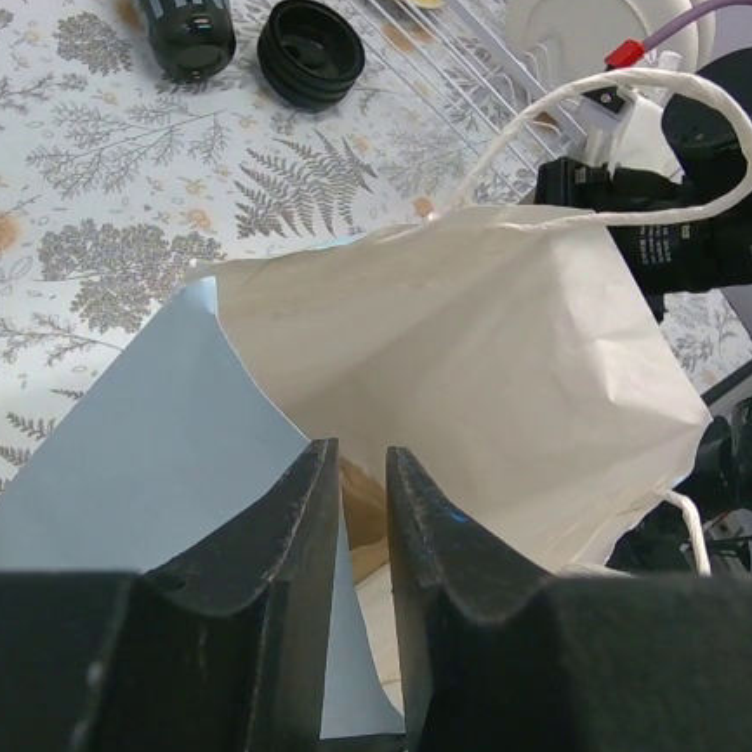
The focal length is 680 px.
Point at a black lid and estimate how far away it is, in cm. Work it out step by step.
Position in the image: (308, 49)
Edge pixels: (265, 22), (350, 86)
Apparent size = √((350 - 265)² + (86 - 22)²) = 106 px
Physical size ≈ 8.6 cm
Distance = focal length × physical size / apparent size = 680 × 8.6 / 106 = 55.2 cm
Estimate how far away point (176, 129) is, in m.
0.541
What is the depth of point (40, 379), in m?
0.426
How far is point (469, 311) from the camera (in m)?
0.300
